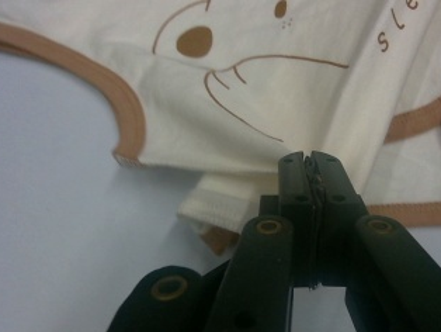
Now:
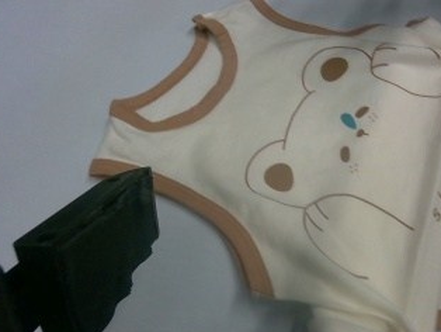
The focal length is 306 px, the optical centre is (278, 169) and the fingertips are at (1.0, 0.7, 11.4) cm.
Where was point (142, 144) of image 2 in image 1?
[28, 3]
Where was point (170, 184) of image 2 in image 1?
[59, 50]
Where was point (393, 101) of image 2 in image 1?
out of view
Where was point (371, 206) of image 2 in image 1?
[300, 59]
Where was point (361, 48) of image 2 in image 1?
out of view
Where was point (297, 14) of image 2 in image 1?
out of view
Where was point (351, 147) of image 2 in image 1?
[292, 2]
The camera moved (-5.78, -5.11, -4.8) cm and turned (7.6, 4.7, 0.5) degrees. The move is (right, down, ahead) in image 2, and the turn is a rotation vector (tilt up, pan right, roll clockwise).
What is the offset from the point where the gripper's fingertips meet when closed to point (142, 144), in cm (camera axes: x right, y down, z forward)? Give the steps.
Match in image 1: (28, 3)
Lens distortion: small
Corrected for the turn = (28, 3) rotated by (-7.6, -4.7, -0.5) degrees = (-1, 45)
Shift in x = -1 − 142 = -143 px
Pixels from centre = -1 − 278 = -279 px
Depth = (focal length × move right − pixels from centre × move ahead) ÷ shift = (306 × (-5.78) − (-279) × (-4.8)) ÷ (-143) = (-1768.68 − 1339.2) ÷ (-143) = -3107.88 ÷ (-143) = 21.7 cm
Right of the camera = (x − centre x) × depth ÷ focal length = (142 − 278) × 21.7 ÷ 306 = -9.6 cm
Down from the camera = (y − centre y) × depth ÷ focal length = (144 − 169) × 21.7 ÷ 306 = -1.8 cm
From the fingertips = (right, down, depth) − fingertips = (-9.6, -1.8, 21.7) − (1.0, 0.7, 11.4) = (-10.6, -2.5, 10.3) cm
Between the fingers? no
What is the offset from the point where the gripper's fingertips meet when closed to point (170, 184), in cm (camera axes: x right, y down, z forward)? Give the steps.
Match in image 1: (59, 50)
Lens distortion: small
Corrected for the turn = (59, 50) rotated by (-7.6, -4.7, -0.5) degrees = (28, 91)
Shift in x = 28 − 170 = -142 px
Pixels from centre = 28 − 278 = -250 px
Depth = (focal length × move right − pixels from centre × move ahead) ÷ shift = (306 × (-5.78) − (-250) × (-4.8)) ÷ (-142) = (-1768.68 − 1200) ÷ (-142) = -2968.68 ÷ (-142) = 20.9 cm
Right of the camera = (x − centre x) × depth ÷ focal length = (170 − 278) × 20.9 ÷ 306 = -7.4 cm
Down from the camera = (y − centre y) × depth ÷ focal length = (184 − 169) × 20.9 ÷ 306 = 1.0 cm
From the fingertips = (right, down, depth) − fingertips = (-7.4, 1.0, 20.9) − (1.0, 0.7, 11.4) = (-8.4, 0.3, 9.5) cm
Between the fingers? no
